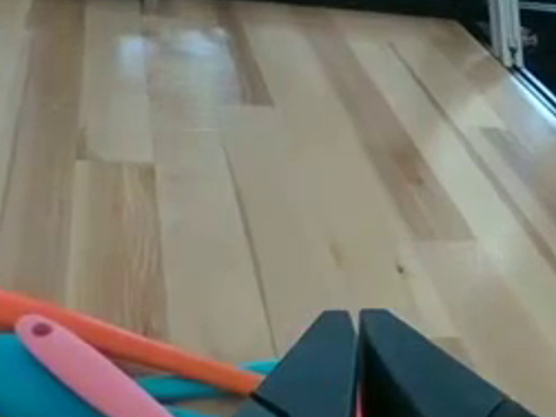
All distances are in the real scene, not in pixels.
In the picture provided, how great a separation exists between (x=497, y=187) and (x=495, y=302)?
119mm

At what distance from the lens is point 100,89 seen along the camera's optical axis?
48.3cm

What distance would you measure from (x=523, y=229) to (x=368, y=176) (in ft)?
0.32

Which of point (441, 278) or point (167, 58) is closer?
point (441, 278)

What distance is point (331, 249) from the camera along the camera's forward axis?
37.7 centimetres

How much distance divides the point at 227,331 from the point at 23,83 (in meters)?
0.26

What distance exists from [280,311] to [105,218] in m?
0.11

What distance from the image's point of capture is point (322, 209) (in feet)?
1.34

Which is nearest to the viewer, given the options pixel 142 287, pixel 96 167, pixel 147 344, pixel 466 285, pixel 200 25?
pixel 147 344

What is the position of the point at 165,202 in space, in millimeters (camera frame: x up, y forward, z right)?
(3, 388, -61)

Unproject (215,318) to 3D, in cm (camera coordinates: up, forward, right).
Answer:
(-4.9, 32.3, -2.8)

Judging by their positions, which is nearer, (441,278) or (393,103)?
(441,278)

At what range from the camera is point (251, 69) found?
0.55 meters

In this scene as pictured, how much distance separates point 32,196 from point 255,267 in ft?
0.41

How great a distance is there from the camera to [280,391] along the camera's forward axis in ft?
0.25

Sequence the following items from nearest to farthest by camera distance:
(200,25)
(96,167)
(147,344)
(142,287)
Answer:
(147,344) < (142,287) < (96,167) < (200,25)

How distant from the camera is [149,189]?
39.6 centimetres

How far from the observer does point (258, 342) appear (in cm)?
31.3

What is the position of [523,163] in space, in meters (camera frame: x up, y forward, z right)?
(0.031, 0.494, 0.170)

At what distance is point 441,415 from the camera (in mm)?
69

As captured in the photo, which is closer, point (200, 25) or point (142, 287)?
point (142, 287)

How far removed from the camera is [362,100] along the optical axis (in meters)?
0.54

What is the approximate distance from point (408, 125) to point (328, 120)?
0.06 m
